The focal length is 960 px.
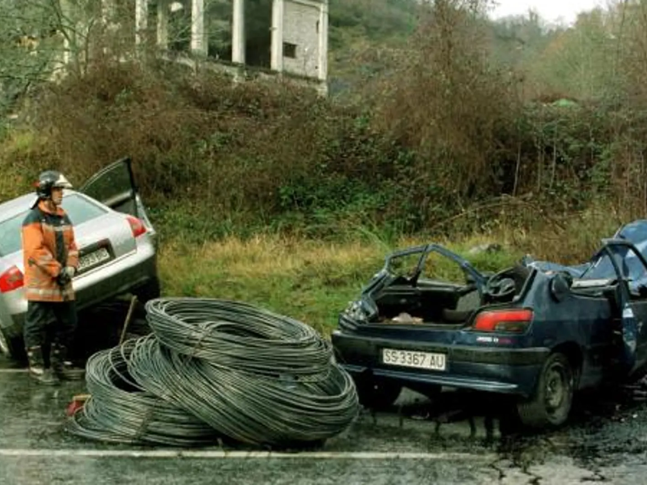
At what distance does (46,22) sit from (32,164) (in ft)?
10.3

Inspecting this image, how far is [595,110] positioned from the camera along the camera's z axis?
60.7 feet

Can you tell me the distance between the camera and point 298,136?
18604mm

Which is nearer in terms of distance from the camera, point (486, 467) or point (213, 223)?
point (486, 467)

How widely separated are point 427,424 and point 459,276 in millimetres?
5808

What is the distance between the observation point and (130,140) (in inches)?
701

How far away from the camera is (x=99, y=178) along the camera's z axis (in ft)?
37.4

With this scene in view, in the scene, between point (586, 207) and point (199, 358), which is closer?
point (199, 358)

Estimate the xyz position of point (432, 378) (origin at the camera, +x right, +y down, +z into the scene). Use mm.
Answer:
(805, 1002, 7075)

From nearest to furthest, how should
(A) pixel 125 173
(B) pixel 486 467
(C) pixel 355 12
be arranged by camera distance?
(B) pixel 486 467 → (A) pixel 125 173 → (C) pixel 355 12

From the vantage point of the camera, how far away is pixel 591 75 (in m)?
24.2

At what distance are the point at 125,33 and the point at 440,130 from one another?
6545 millimetres

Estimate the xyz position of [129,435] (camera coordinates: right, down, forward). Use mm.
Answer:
(-1315, 1312, 6493)

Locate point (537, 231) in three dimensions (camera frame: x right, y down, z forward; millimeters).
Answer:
(3380, -172, 15230)

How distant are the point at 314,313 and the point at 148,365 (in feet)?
18.1

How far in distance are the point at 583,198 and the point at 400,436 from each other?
10.9 m

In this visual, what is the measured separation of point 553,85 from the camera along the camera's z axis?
23239mm

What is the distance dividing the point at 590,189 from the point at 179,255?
745 centimetres

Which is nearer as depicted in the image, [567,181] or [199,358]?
[199,358]

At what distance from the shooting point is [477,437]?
697 centimetres

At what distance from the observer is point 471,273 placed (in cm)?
726

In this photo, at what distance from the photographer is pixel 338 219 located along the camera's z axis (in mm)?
17396

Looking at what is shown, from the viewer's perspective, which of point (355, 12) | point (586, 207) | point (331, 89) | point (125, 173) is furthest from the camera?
point (355, 12)
